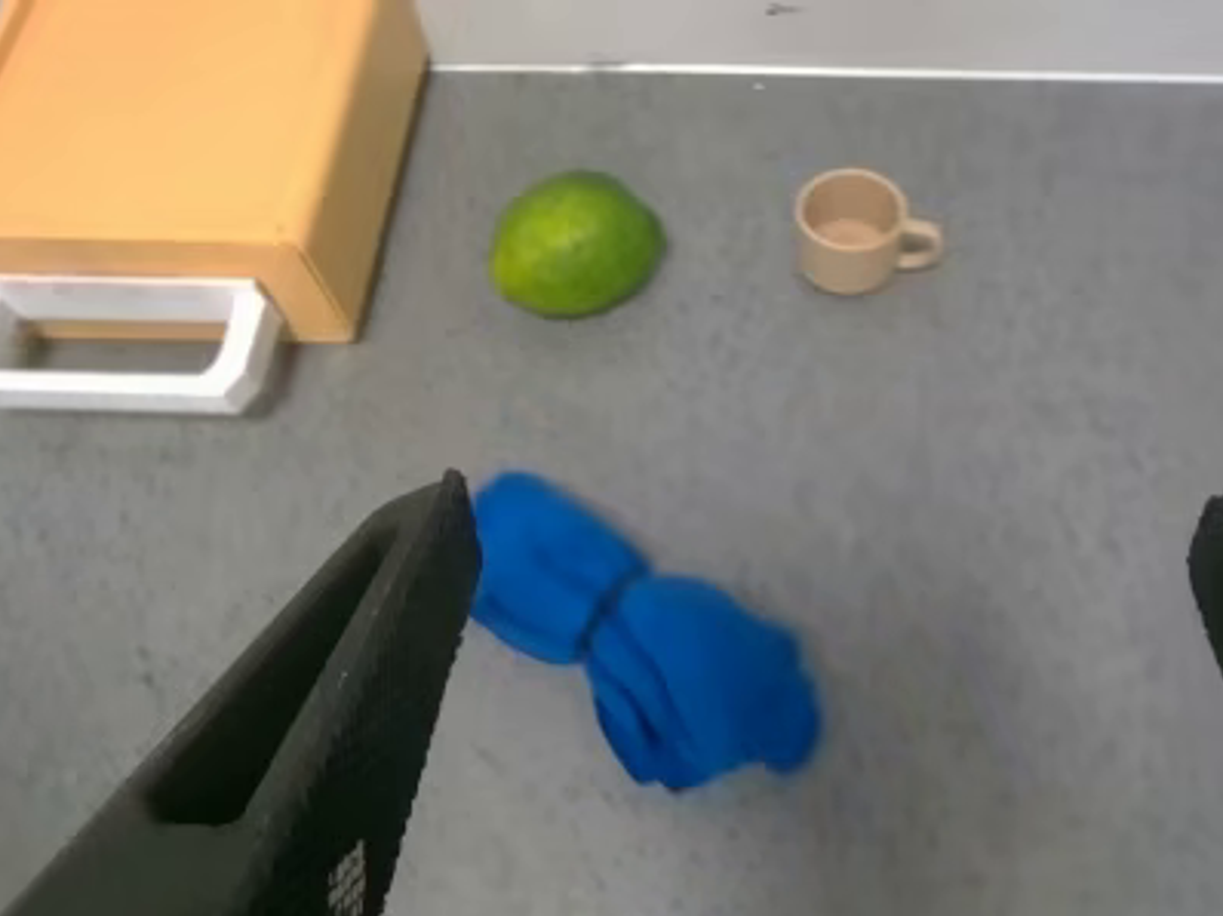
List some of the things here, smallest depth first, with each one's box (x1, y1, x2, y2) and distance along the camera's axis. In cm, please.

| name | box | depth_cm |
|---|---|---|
| blue cloth | [473, 473, 820, 790] | 38.1 |
| green lime | [492, 172, 667, 317] | 47.1 |
| small beige cup | [796, 169, 943, 295] | 50.7 |

